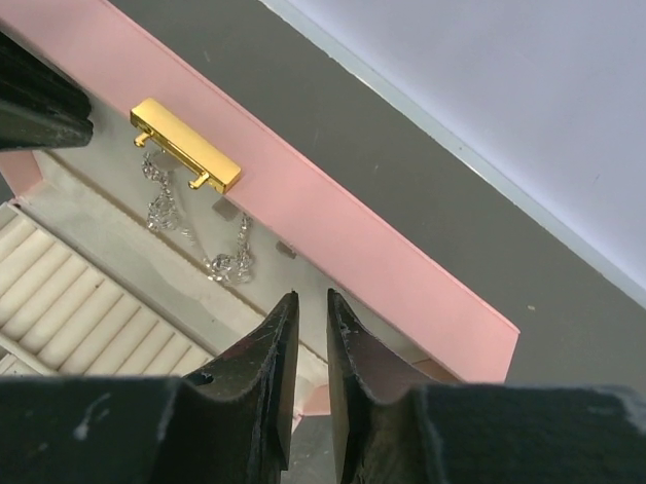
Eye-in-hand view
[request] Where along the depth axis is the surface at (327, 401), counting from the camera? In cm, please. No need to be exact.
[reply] about 24 cm
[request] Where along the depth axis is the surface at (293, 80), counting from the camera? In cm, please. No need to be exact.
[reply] about 41 cm
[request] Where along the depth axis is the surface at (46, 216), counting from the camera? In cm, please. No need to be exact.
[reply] about 25 cm
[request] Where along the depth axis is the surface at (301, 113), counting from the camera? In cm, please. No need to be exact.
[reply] about 40 cm
